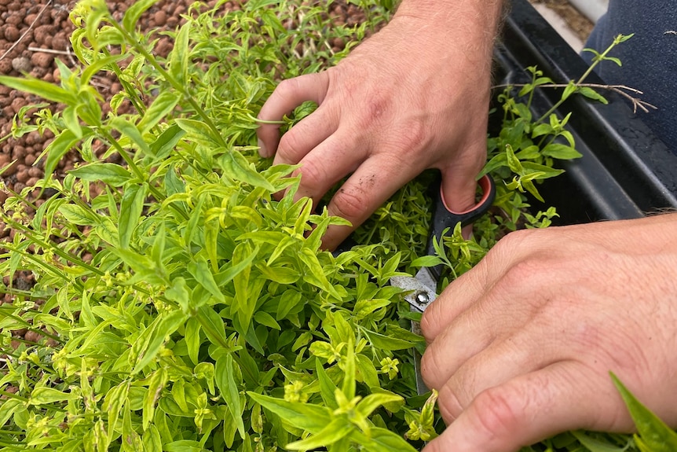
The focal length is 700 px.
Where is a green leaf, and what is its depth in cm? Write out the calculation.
Pixel: (229, 389)
Edge pixels: (221, 356), (242, 437)
Size in the image = sqrt((242 - 221)**2 + (437 - 356)**2) = 84 px
Physical size ~ 4.4 cm
Distance = focal length * physical size / size in the image = 700 * 4.4 / 84 = 36.7 cm
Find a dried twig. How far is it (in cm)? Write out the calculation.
Pixel: (600, 86)
Edge pixels: (492, 86), (656, 107)
Size in the image = sqrt((656 - 492)**2 + (107 - 86)**2) = 165 px
Physical size ~ 12.9 cm
Distance = focal length * physical size / size in the image = 700 * 12.9 / 165 = 54.7 cm
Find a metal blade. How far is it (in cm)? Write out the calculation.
Pixel: (420, 305)
Edge pixels: (417, 272), (420, 393)
Size in the image = sqrt((420 - 417)**2 + (393 - 272)**2) = 121 px
Physical size ~ 7.9 cm
Distance = focal length * physical size / size in the image = 700 * 7.9 / 121 = 45.7 cm
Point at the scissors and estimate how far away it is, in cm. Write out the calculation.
Pixel: (433, 273)
Edge pixels: (417, 391), (486, 174)
Size in the image = sqrt((486 - 417)**2 + (391 - 174)**2) = 228 px
Physical size ~ 16.2 cm
Distance = focal length * physical size / size in the image = 700 * 16.2 / 228 = 49.7 cm
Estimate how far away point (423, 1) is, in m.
0.549
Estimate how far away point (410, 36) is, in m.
0.519
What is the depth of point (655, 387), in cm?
32.5
